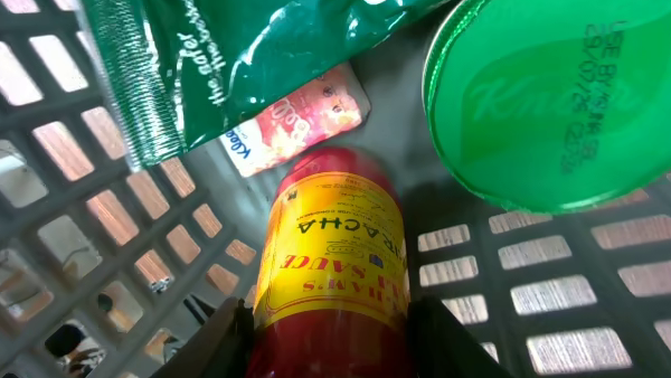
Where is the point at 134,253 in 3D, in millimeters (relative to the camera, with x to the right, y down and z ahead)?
(-96, 31, 170)

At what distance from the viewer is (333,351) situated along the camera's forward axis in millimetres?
78

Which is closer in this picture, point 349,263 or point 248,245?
point 349,263

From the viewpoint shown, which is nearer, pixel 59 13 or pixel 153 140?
pixel 153 140

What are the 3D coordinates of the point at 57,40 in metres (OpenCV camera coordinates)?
(-0.127, -0.068, 0.162)

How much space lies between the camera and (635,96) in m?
0.087

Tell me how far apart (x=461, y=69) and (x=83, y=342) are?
16.9 centimetres

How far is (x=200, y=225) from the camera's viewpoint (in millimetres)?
208

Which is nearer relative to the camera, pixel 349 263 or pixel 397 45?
pixel 349 263

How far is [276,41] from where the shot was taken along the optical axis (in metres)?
0.117

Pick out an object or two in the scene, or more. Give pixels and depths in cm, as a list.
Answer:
- round green lid [555,100]: 9.1 cm
- green foil pouch [230,55]: 12.3 cm
- small red-and-white sachet [308,115]: 16.8 cm
- yellow label [331,239]: 10.0 cm

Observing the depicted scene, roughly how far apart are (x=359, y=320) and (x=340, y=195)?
1.62 inches

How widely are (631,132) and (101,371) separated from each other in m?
0.197

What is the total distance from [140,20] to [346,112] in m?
0.086

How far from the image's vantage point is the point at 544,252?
5.94 inches

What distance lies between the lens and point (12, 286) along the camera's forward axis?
128 millimetres

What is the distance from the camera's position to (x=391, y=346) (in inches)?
3.32

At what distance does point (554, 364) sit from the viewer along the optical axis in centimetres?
11.5
